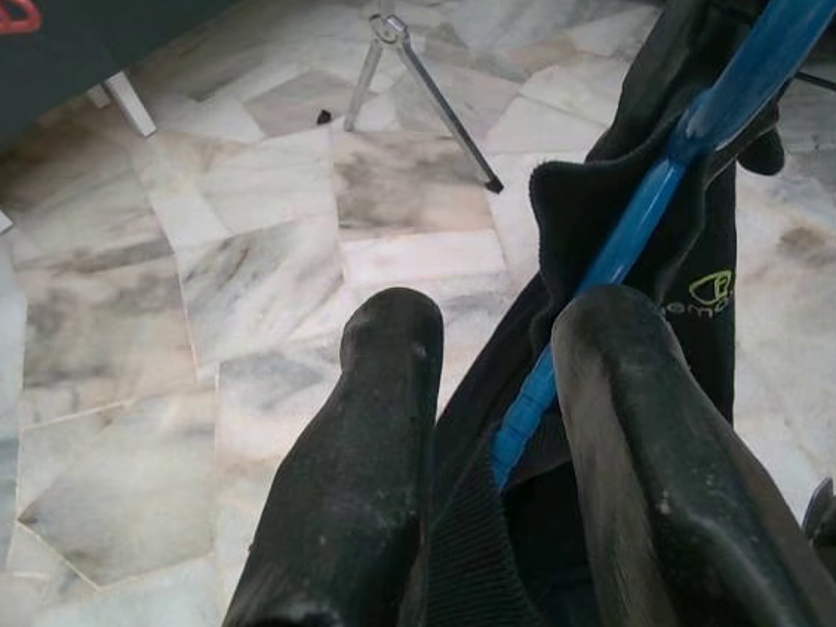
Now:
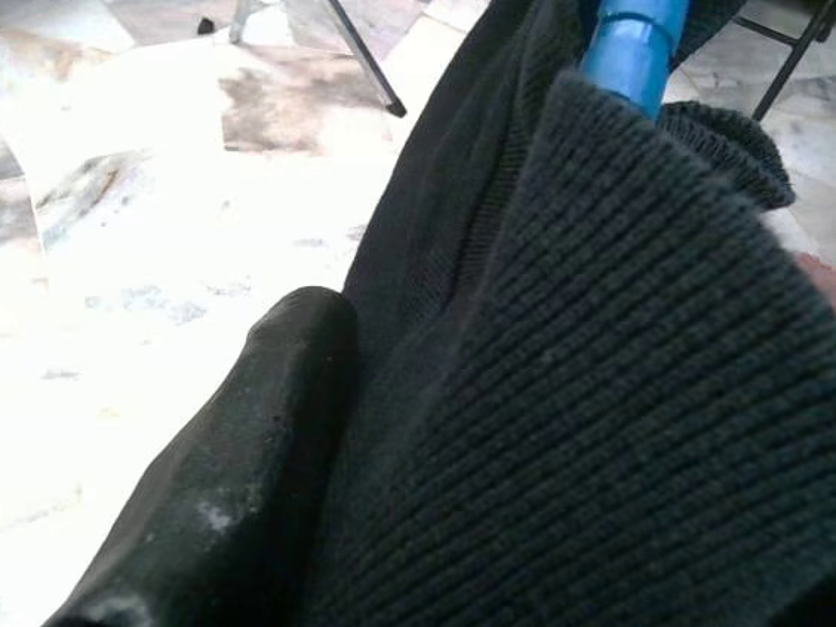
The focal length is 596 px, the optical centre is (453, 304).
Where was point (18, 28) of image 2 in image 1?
[173, 128]
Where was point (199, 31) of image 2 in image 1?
[318, 122]
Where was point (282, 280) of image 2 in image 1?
hidden
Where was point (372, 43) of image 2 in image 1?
[471, 124]
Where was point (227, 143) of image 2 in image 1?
[341, 221]
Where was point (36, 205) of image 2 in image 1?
[182, 280]
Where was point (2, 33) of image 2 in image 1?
[160, 133]
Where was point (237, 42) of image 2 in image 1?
[351, 129]
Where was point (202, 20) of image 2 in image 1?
[321, 111]
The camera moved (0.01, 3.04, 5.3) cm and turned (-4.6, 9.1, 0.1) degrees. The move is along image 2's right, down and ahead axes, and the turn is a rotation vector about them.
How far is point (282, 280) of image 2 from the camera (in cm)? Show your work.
Same point in image 1: hidden, so can't triangulate
Depth ≈ 84.6 cm
